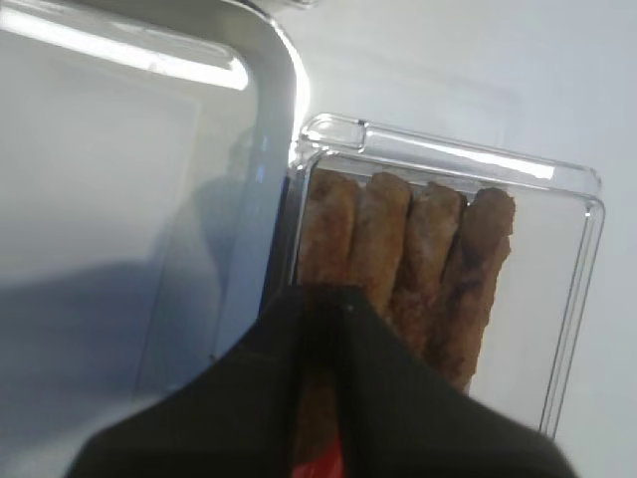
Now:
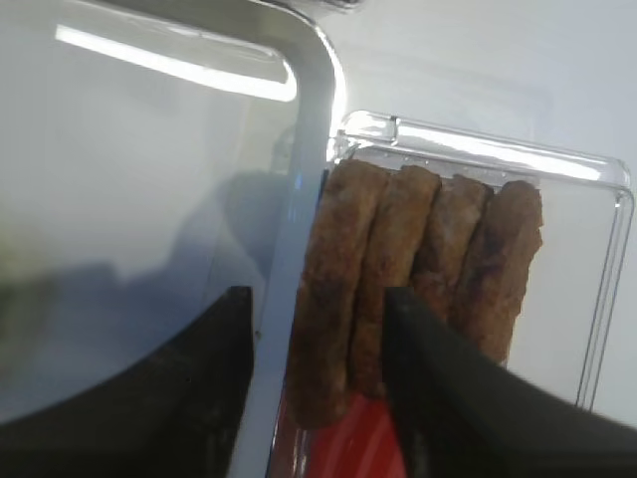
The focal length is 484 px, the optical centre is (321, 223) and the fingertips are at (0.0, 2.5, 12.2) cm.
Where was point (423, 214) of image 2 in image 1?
[402, 228]
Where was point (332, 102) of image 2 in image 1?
[294, 103]
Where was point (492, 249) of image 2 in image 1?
[470, 264]
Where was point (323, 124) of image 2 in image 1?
[285, 128]
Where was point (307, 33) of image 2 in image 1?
[263, 29]
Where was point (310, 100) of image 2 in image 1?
[269, 101]
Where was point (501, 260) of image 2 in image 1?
[480, 275]
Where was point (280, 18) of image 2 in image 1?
[232, 12]
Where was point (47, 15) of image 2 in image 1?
out of view
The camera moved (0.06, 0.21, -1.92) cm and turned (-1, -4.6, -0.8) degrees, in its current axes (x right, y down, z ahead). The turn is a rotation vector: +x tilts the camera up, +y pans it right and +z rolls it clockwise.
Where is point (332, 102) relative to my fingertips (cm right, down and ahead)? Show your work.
In image 1: (294, 103)
Lens distortion: small
Without the rotation = (294, 103) rotated by (1, 4.6, 0.8) degrees = (335, 94)
Disparity in y = 94 - 102 = -8 px, too small to triangulate
Estimated depth ~ 19.4 cm
Right of the camera = (x - centre x) * depth / focal length = (332 - 321) * 19.4 / 484 = 0.4 cm
Down from the camera = (y - centre y) * depth / focal length = (102 - 223) * 19.4 / 484 = -4.8 cm
From the fingertips = (right, down, depth) - fingertips = (0.4, -4.8, 19.4) - (0.0, 2.5, 12.2) = (0.4, -7.3, 7.2) cm
Between the fingers? no
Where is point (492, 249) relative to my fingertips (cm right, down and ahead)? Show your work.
In image 1: (470, 264)
Lens distortion: small
Without the rotation = (470, 264) rotated by (1, 4.6, 0.8) degrees = (513, 259)
Disparity in x = 513 - 492 = 21 px
Pixels from centre = 513 - 321 = 192 px
Depth = (focal length * move right - pixels from centre * move ahead) / disparity = (484 * 0.06 - 192 * (-1.92)) / 21 = (29.04 - (-368.64)) / 21 = 397.68 / 21 = 18.9 cm
Right of the camera = (x - centre x) * depth / focal length = (492 - 321) * 18.9 / 484 = 6.7 cm
Down from the camera = (y - centre y) * depth / focal length = (249 - 223) * 18.9 / 484 = 1.0 cm
From the fingertips = (right, down, depth) - fingertips = (6.7, 1.0, 18.9) - (0.0, 2.5, 12.2) = (6.7, -1.5, 6.7) cm
Between the fingers? no
